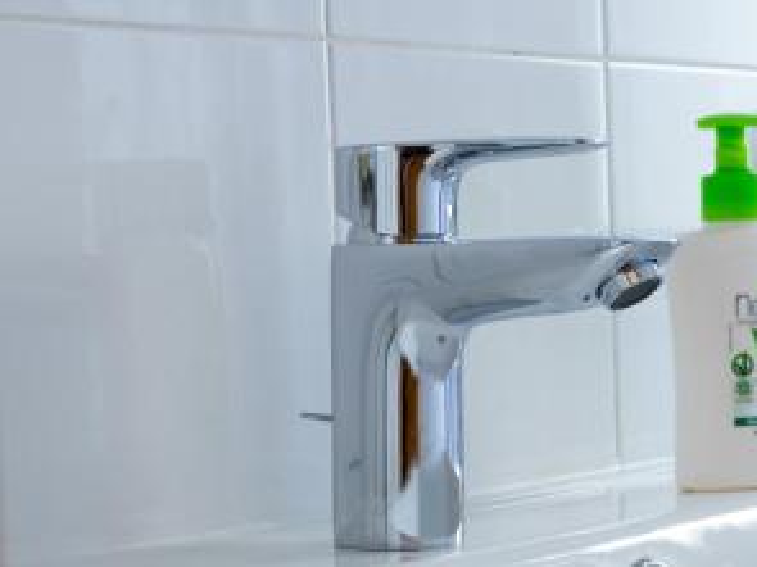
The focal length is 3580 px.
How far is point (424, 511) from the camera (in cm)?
143.5
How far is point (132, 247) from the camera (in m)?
1.446
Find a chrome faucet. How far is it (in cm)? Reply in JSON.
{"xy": [434, 319], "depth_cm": 143.7}
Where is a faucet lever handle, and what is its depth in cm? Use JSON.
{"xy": [424, 180], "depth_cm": 143.1}
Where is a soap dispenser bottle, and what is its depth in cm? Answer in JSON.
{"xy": [740, 329], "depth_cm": 160.4}
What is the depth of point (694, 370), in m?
1.615
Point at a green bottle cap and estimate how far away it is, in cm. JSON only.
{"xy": [735, 168], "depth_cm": 160.3}
